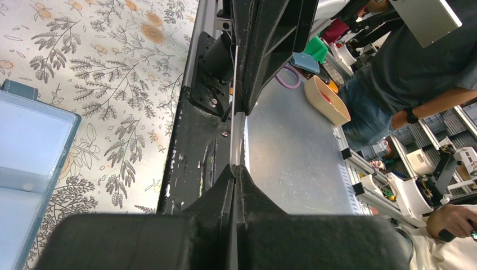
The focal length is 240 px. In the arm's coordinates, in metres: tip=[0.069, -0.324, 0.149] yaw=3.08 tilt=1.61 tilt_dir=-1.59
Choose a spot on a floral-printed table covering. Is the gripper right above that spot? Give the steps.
Floral-printed table covering: at (97, 50)
Where the gripper would land: (141, 233)
Offset right in the image: about -0.120 m
Offset up in the image: about 0.190 m
Image right, in the arm's axes = (cos(yaw), sin(yaw)) = (cos(3.08), sin(3.08)) = (-0.998, 0.062)
Image up, in the arm's axes = (-sin(yaw), cos(yaw)) = (-0.062, -0.998)
Move = offset right * image right + offset up * image up = -0.120 * (-0.998, 0.062) + 0.190 * (-0.062, -0.998) = (0.108, -0.197) m
Goal = tip + move = (0.069, -0.324) + (0.108, -0.197) = (0.177, -0.521) m
Distance to move = sqrt(0.108^2 + (-0.197)^2) = 0.225 m
Lined up (within 0.02 m)? 0.225 >= 0.02, so no
